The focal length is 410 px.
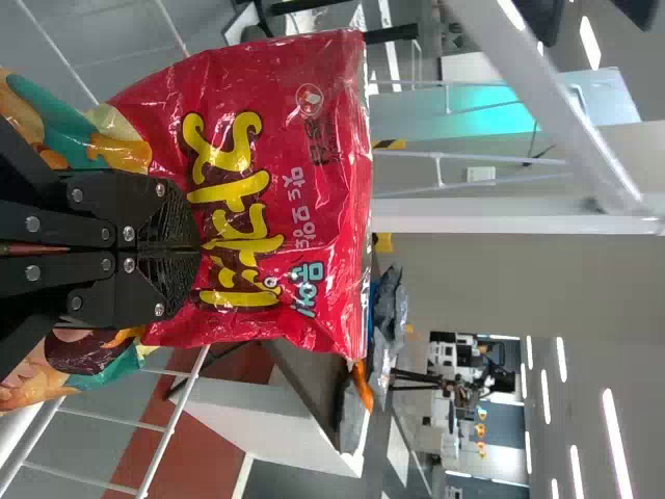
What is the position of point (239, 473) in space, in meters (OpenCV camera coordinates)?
(-0.498, 1.159, 2.075)

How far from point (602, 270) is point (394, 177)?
36.81 inches

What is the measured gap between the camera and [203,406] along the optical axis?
1589 mm

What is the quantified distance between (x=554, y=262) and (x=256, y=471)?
1828 millimetres

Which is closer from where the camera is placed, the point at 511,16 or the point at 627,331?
the point at 511,16

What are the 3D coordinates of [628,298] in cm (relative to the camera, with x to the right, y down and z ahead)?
(114.7, 20.5, 159.9)

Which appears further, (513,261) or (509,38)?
(513,261)

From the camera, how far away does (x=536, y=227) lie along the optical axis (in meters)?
0.214

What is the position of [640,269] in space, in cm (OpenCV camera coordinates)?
(112.2, 8.4, 150.0)

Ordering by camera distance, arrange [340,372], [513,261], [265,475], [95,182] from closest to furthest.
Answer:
[95,182] < [340,372] < [513,261] < [265,475]

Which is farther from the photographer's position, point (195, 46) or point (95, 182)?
point (195, 46)

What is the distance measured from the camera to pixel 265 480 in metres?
2.276

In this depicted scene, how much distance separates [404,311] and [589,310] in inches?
32.08

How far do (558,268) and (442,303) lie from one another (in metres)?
0.523

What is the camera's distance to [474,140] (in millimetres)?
1985

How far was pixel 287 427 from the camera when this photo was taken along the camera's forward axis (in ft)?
4.999

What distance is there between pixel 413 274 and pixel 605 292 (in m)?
0.762

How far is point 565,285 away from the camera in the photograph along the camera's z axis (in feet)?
5.384

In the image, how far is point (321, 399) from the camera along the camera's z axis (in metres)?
1.137

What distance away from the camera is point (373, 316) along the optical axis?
134.3 centimetres

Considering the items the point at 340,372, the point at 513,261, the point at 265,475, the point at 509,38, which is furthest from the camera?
the point at 265,475

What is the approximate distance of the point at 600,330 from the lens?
1.736 m

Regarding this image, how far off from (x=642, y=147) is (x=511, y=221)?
1.811 m
